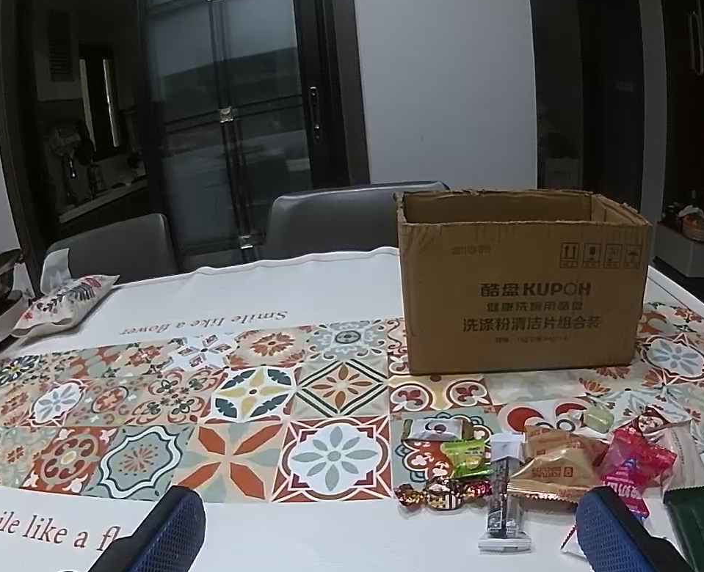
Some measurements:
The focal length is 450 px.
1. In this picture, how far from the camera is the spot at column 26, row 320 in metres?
0.65
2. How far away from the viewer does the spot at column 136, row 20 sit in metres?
1.40
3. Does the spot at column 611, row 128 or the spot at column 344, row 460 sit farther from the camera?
spot at column 611, row 128
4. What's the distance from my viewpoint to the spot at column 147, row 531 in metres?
0.08
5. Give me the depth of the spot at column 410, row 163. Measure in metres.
1.50
